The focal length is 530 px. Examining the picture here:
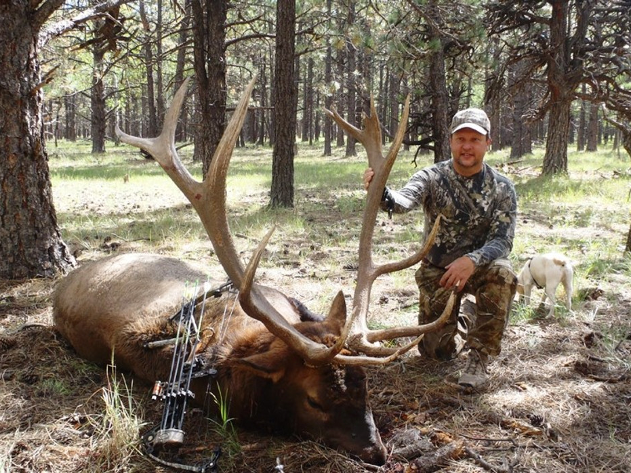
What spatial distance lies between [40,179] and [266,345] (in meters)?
3.54

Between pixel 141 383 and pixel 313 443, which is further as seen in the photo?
pixel 141 383

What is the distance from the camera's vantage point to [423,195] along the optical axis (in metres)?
4.06

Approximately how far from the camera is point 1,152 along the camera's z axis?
5167 millimetres

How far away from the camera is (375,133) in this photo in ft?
12.2

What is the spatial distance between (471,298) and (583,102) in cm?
2618

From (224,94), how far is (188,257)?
4.40 m

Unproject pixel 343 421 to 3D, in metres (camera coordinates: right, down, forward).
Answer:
(0.15, 0.99, 2.82)

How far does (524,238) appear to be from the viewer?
7335 millimetres

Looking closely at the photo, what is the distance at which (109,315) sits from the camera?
153 inches

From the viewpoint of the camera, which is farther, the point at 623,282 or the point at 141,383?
the point at 623,282

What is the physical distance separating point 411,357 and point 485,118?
1.90m

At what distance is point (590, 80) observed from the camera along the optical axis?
12.2m

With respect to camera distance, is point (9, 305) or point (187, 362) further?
point (9, 305)

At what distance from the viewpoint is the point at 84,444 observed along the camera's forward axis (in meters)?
2.97

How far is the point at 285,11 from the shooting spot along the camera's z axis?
9161mm

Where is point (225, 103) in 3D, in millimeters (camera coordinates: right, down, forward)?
(-1731, -2559, 10158)

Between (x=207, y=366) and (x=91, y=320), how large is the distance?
1.24 m

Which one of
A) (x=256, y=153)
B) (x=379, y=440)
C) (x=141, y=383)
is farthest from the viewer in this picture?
(x=256, y=153)

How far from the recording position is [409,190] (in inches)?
155

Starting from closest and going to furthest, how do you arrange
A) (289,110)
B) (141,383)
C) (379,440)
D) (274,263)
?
(379,440)
(141,383)
(274,263)
(289,110)

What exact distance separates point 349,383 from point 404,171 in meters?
14.5

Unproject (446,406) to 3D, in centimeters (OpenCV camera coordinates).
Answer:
(85, 110, 340)
